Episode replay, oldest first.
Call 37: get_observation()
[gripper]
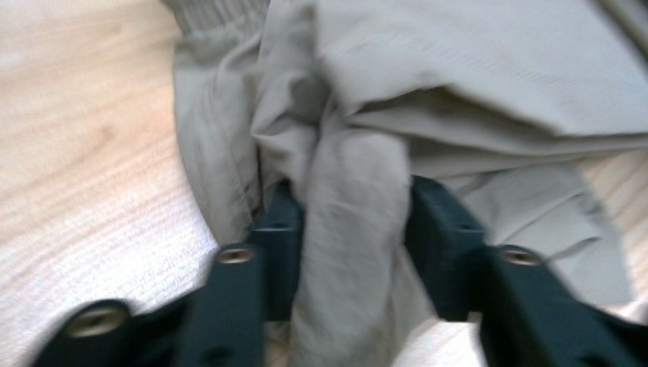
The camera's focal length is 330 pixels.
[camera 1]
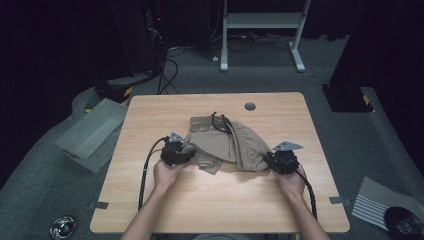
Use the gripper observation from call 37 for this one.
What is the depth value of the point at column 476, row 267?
Roughly 2.9 inches.
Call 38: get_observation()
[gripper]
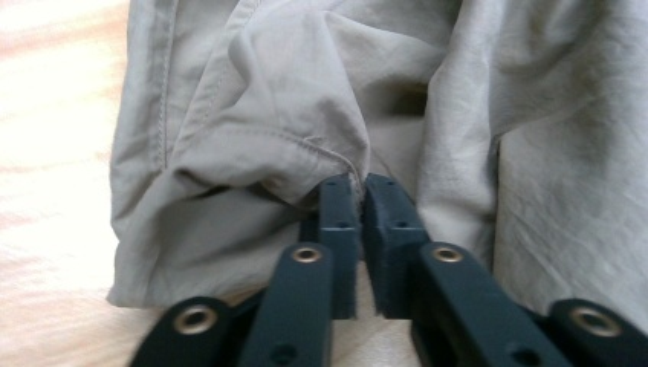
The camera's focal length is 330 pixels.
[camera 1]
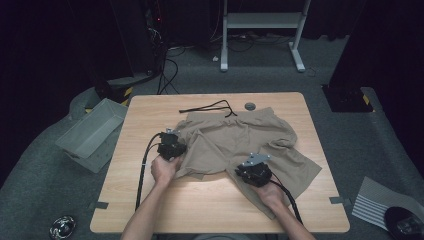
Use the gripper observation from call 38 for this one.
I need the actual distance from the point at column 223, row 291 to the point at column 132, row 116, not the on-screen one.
Roughly 2.3 inches.
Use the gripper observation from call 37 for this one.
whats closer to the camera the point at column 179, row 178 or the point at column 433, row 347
The point at column 433, row 347.
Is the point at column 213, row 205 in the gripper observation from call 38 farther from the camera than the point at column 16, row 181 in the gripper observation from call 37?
Nope.
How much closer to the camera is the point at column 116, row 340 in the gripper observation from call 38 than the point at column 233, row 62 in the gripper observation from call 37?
2.0 inches.
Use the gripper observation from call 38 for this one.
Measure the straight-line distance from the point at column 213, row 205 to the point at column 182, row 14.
Roughly 2.8 inches.
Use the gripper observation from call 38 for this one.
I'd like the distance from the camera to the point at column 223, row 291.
Roughly 3.5 inches.
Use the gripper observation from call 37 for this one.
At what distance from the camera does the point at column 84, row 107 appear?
Roughly 5.6 inches.
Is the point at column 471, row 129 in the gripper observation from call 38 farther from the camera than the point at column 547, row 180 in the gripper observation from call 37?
Nope.
